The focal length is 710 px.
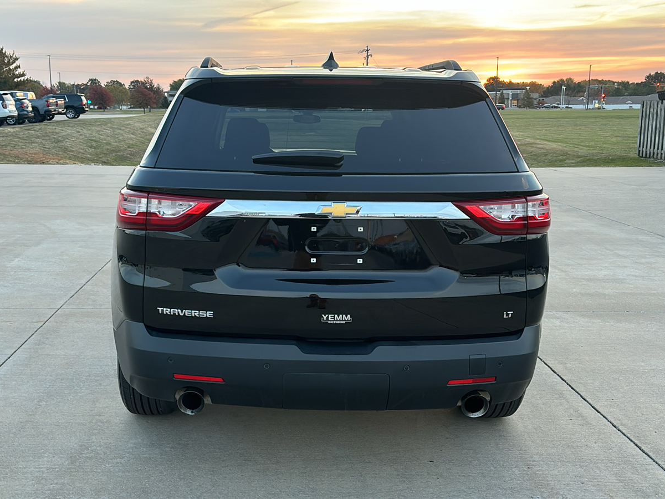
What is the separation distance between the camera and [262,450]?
350cm

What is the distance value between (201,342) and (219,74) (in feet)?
3.84

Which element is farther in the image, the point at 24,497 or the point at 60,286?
the point at 60,286

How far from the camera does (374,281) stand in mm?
2837

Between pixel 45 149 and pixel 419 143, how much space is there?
2985 centimetres

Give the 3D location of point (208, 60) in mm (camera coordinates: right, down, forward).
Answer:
(-613, -929, 3475)

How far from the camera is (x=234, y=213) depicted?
2784mm

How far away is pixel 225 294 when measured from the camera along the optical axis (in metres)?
2.82

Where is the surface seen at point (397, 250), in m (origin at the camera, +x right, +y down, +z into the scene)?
(0.26, 0.00, 2.84)

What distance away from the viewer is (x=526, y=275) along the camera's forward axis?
9.78 ft

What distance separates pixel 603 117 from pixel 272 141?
79.8 meters

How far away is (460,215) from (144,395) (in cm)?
157

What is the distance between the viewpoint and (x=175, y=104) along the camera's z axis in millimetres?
3131

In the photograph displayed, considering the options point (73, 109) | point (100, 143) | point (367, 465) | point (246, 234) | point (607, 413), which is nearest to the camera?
point (246, 234)

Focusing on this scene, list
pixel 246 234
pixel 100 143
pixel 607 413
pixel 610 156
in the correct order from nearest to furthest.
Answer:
pixel 246 234
pixel 607 413
pixel 610 156
pixel 100 143

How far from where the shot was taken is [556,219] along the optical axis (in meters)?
10.4

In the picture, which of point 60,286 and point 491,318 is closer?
point 491,318

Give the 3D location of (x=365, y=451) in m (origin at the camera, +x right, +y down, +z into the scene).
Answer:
(0.16, 1.00, 3.55)

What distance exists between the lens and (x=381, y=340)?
291cm

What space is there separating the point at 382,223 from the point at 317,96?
27.3 inches

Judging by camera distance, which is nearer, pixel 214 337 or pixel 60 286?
pixel 214 337

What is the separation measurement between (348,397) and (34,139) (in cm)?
3188

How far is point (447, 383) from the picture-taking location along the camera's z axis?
2.94m
